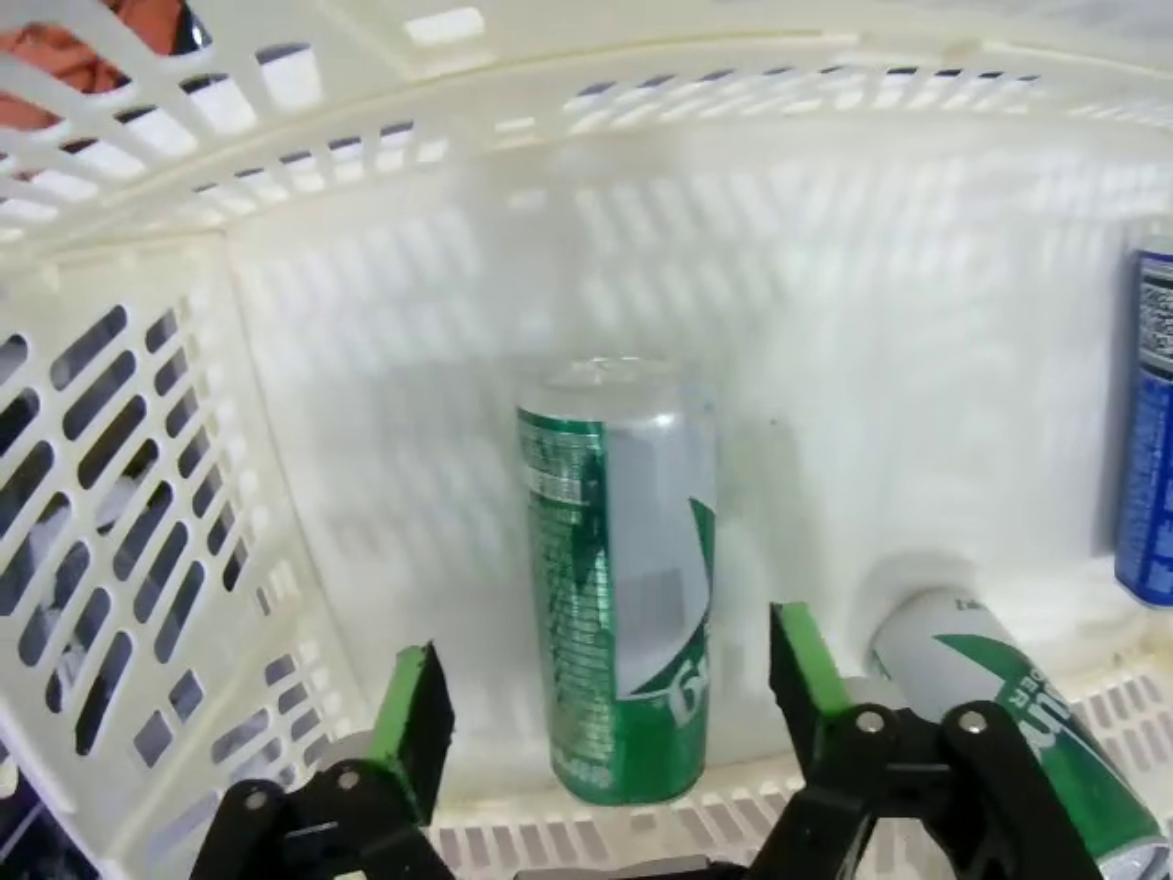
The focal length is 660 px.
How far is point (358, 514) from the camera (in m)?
0.214
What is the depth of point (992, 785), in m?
0.076
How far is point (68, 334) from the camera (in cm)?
11.8
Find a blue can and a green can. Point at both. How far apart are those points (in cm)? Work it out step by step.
Blue can: at (1153, 442), depth ~ 17.4 cm
Green can: at (614, 571), depth ~ 15.4 cm
Gap across the image ~ 19.6 cm
Depth gap = 17.4 - 15.4 = 2.0 cm
Distance = sqrt(gap across the image**2 + depth gap**2) = sqrt(19.6**2 + 2.0**2) = 19.7 cm
